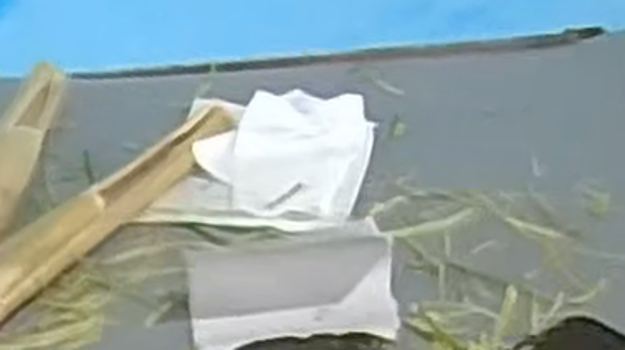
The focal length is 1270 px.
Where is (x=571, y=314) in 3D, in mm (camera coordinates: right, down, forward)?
(130, 70, 639)

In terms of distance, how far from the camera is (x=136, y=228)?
720 mm

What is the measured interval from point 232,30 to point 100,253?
84.1cm

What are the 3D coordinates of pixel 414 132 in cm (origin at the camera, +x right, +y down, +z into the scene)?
(7.2, -3.0, 89.8)

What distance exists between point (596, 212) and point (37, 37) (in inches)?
34.17

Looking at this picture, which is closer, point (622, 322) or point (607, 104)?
point (622, 322)

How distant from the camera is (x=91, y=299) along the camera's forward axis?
65.8 centimetres

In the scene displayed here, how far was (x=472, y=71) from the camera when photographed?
0.914 meters

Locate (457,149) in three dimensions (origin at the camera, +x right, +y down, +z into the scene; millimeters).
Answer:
(100, -18, 882)

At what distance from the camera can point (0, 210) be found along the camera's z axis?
692mm

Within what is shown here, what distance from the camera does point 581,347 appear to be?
60.3cm

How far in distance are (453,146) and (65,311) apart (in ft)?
1.107

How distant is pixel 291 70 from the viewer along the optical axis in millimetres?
935

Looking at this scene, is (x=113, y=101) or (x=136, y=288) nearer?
(x=136, y=288)

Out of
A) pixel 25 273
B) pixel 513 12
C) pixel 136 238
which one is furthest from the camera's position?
pixel 513 12

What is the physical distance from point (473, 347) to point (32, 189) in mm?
296

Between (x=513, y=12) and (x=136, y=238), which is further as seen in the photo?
(x=513, y=12)

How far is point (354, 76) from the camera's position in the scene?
36.51 inches

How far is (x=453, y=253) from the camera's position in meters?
0.697

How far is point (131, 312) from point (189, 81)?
0.316 meters

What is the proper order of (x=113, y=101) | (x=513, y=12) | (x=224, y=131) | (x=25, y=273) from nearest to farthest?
(x=25, y=273)
(x=224, y=131)
(x=113, y=101)
(x=513, y=12)

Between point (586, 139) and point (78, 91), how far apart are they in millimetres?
354

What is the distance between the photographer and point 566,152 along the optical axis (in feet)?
2.808
